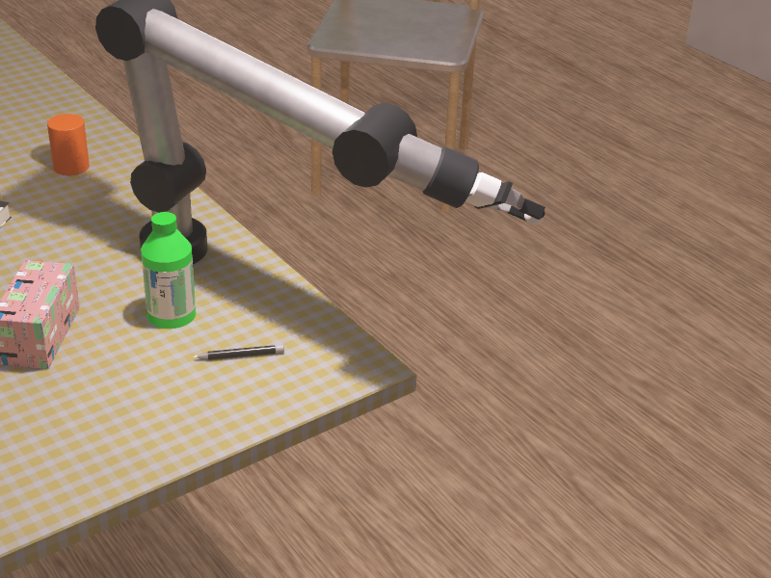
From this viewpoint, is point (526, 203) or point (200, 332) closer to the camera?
point (526, 203)

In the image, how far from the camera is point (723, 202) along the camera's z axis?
3659mm

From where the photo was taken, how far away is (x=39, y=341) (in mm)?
1490

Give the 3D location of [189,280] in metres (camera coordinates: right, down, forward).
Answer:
(-0.246, -0.010, 1.568)

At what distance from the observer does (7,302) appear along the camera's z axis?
59.26 inches

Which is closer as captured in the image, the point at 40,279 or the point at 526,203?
the point at 526,203

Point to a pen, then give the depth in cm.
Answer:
(242, 352), 153.9 cm

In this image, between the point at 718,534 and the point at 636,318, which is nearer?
the point at 718,534

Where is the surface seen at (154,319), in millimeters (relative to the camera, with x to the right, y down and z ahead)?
(-293, 39, 1586)

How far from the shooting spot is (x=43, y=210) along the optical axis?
5.952ft

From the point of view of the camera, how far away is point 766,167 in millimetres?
3847

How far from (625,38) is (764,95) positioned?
24.06 inches

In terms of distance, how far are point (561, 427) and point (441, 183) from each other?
151.9 cm

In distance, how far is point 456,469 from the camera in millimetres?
2685

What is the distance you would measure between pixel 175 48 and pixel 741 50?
10.869 feet

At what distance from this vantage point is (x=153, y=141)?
1.611 m

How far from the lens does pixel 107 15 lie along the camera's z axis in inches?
59.92

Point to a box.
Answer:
[37, 313]

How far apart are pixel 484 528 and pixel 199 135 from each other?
1841 mm
